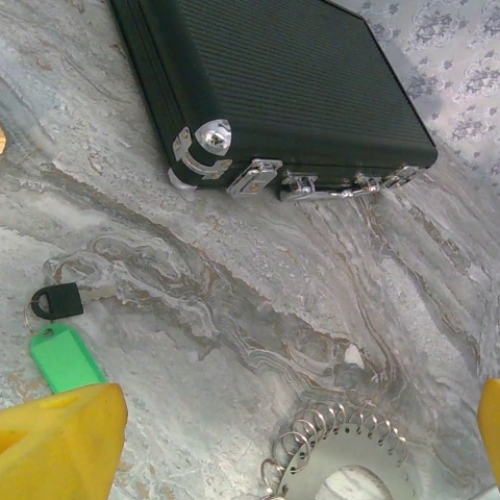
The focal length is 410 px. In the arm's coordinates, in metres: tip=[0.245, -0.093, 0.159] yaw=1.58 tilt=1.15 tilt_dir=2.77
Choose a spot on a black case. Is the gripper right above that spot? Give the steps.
Black case: pixel (295, 75)
Going straight down, the gripper lands at: (100, 456)
Error right in the image ≈ 0.059 m
Error up in the image ≈ 0.264 m
Image right, in the arm's axes = (cos(yaw), sin(yaw)) = (cos(1.58), sin(1.58)) = (-0.009, 1.000)
Image up, in the arm's axes = (-sin(yaw), cos(yaw)) = (-1.000, -0.009)
Move = error right · image right + error up · image up = 0.059 · (-0.009, 1.000) + 0.264 · (-1.000, -0.009) = (-0.265, 0.057) m
New position = tip + move = (0.245, -0.093) + (-0.265, 0.057) = (-0.020, -0.036) m
Distance to move = √((-0.265)² + 0.057²) = 0.271 m
Lined up (within 0.02 m)? 0.271 ≥ 0.02, so no
